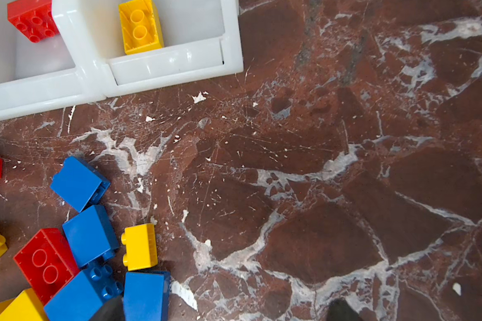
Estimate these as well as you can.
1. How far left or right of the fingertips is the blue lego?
5.6 centimeters left.
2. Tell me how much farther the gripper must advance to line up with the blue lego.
Approx. 8.3 centimeters.
